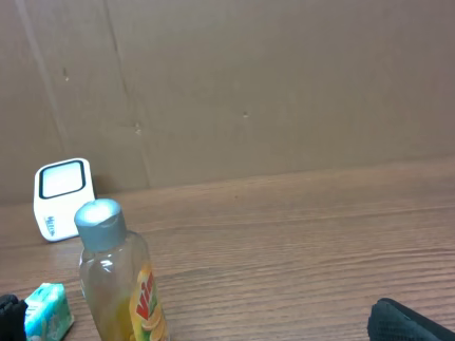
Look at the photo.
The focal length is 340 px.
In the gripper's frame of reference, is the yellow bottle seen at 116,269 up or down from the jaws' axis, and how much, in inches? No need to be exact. 3 inches down.
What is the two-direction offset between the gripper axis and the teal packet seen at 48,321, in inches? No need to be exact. 6 inches left, 7 inches down.
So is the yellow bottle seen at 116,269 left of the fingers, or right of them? Left.
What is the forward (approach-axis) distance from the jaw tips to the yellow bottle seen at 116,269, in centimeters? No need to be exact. Approx. 11 centimeters.
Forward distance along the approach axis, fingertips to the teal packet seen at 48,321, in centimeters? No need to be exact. Approx. 17 centimeters.
